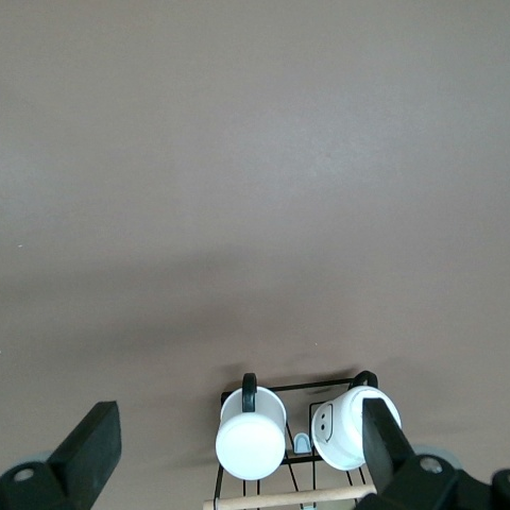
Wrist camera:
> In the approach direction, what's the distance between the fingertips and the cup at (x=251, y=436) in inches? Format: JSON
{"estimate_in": 12.3}
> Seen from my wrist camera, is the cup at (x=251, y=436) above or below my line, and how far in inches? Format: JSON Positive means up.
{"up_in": -7.7}
